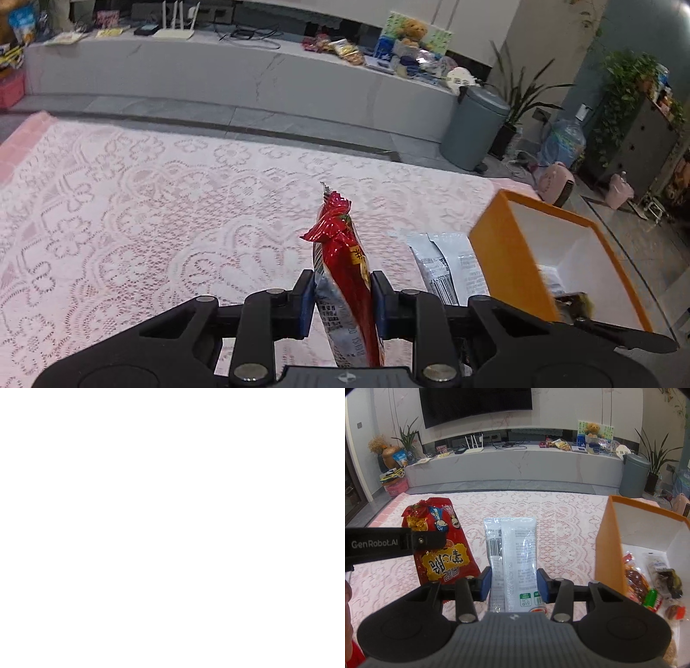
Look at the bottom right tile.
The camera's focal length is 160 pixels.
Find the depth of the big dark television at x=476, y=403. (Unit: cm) 112.7 centimetres
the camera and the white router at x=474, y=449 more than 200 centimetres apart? no
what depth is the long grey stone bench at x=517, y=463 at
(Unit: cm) 137.6 centimetres
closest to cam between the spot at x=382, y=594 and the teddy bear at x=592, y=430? the spot at x=382, y=594
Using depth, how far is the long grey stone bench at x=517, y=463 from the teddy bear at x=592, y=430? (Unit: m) 0.808 metres
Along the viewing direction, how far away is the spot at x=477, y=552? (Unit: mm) 329 millimetres
